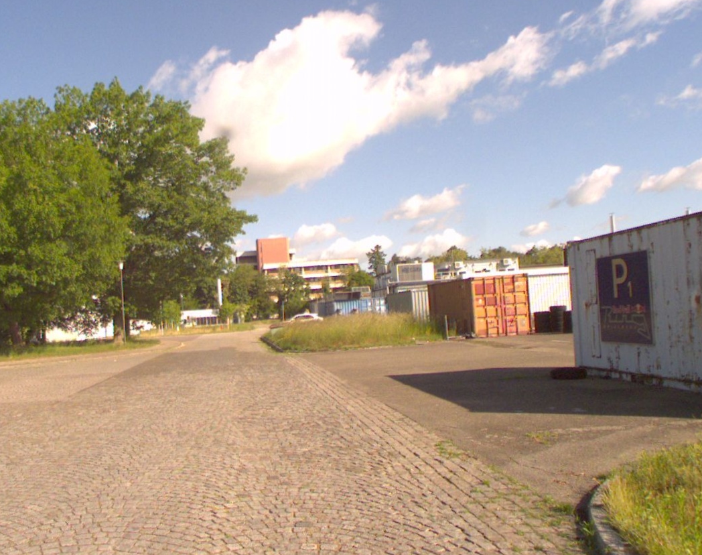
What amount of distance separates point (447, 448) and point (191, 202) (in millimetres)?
44134

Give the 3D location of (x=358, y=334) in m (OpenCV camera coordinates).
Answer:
(0.07, 2.37, 28.15)

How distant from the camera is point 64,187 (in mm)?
29774

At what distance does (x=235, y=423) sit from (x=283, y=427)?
2.76ft

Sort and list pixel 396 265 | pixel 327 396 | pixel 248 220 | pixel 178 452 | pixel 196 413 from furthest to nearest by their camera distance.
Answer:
pixel 396 265 > pixel 248 220 > pixel 327 396 > pixel 196 413 > pixel 178 452

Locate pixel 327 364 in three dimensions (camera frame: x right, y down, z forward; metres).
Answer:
(-0.89, 2.63, 19.90)

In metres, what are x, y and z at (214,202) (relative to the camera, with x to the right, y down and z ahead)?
(-9.39, -5.00, 42.84)

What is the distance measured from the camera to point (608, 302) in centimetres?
1273

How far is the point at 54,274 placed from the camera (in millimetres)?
27569

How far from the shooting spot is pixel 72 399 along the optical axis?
41.9ft

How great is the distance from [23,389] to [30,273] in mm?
18928

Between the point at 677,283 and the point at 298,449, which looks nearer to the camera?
the point at 298,449

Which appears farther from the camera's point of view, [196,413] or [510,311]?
[510,311]

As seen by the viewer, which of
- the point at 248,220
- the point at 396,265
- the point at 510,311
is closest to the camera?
the point at 510,311

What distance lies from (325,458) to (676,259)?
669 cm

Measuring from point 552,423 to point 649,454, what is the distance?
2563mm

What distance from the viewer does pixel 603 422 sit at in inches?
336

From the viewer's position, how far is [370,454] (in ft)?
23.7

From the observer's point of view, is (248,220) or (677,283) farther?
(248,220)

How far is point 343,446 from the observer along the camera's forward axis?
769 cm

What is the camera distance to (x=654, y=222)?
37.4 ft

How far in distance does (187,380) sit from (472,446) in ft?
33.3

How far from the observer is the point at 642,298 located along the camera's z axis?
11714 mm
